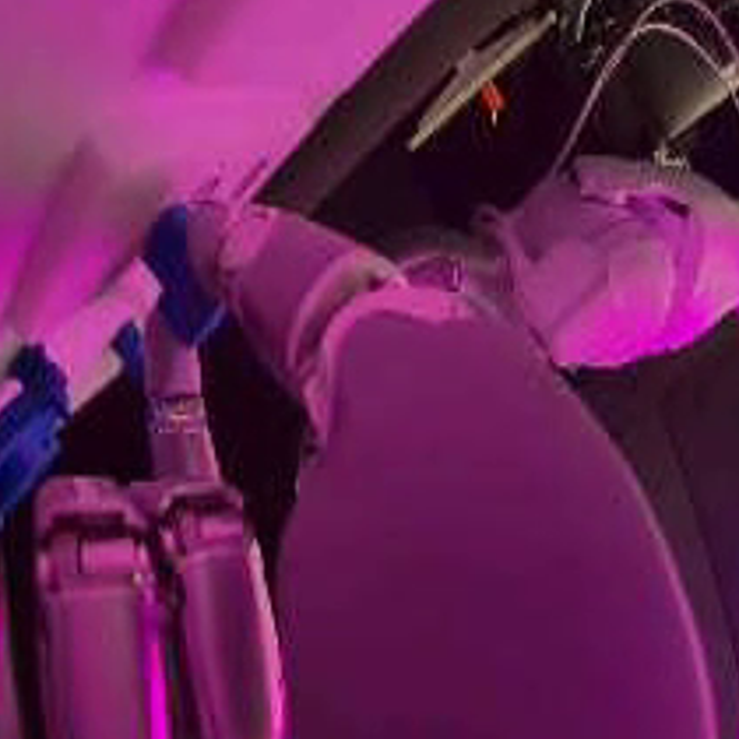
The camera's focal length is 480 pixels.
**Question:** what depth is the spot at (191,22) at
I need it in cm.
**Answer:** 7.2

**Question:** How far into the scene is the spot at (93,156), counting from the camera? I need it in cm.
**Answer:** 7.8

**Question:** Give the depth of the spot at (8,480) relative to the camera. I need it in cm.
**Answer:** 14.0

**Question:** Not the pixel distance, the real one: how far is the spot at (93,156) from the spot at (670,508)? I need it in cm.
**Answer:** 232.6

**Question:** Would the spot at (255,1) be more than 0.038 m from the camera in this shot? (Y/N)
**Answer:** Y.

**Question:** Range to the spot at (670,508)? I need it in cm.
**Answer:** 186.9

